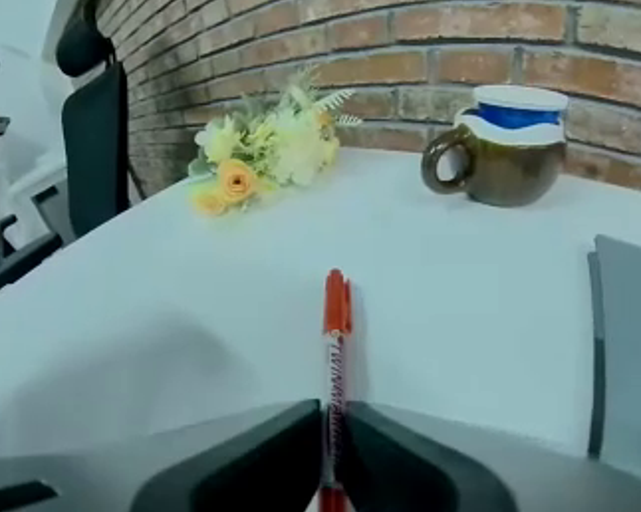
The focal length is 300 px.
Input: What is the distance between the camera and the spot at (518, 405)? [metres] Format: JSON
Output: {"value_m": 0.103}
Input: Are the camera and the spot at (558, 159) separated by more than 0.3 m? Format: JSON
Output: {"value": false}
Input: What's the camera depth reading for the spot at (399, 233)? [metres] Format: JSON
Output: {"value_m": 0.218}
Input: What's the depth to the spot at (185, 48)? [metres] Format: JSON
Output: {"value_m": 0.685}
Input: Give me the depth of the spot at (419, 96). [metres] Format: JSON
Output: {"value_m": 0.411}
Input: Distance of the spot at (294, 387) relative to the spot at (221, 328)? [metres] Format: JSON
Output: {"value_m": 0.063}
Input: I'd like the distance from the camera to the spot at (221, 328). [metres] Format: JSON
Output: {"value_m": 0.173}
